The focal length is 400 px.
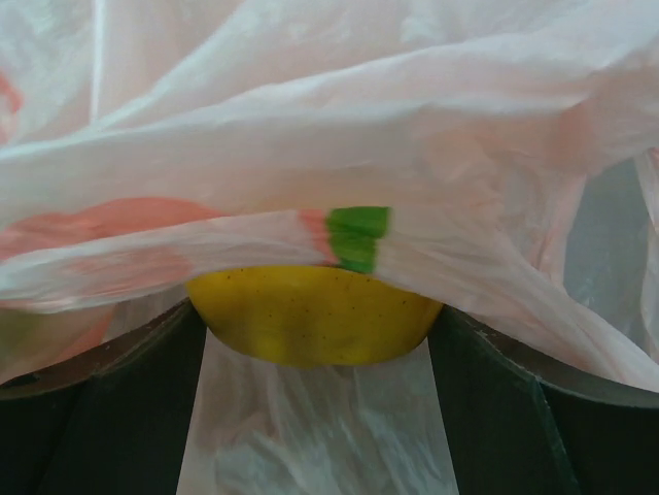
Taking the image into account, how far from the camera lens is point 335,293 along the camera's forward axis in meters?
0.108

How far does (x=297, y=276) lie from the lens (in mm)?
107

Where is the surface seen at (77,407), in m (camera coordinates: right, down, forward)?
(-0.043, 0.027, 0.068)

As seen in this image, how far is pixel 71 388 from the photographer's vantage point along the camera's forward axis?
6.8cm

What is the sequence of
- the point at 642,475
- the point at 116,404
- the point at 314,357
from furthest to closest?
the point at 314,357 → the point at 116,404 → the point at 642,475

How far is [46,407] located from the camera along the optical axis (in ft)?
0.199

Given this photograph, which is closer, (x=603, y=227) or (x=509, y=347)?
(x=509, y=347)

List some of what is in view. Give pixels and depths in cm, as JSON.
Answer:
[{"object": "yellow fruit", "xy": [310, 323], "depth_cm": 11.1}]

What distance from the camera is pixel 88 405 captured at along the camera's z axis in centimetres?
7.1

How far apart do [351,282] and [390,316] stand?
0.051ft

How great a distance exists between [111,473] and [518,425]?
0.269 ft

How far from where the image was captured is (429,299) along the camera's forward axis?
0.115m

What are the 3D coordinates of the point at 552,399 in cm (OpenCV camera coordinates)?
(3.9, 2.6, 6.9)

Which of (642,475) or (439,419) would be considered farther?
(439,419)

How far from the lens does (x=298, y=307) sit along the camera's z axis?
10.9 cm

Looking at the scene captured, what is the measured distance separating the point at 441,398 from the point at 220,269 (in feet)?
0.270

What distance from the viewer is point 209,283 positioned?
0.372 ft
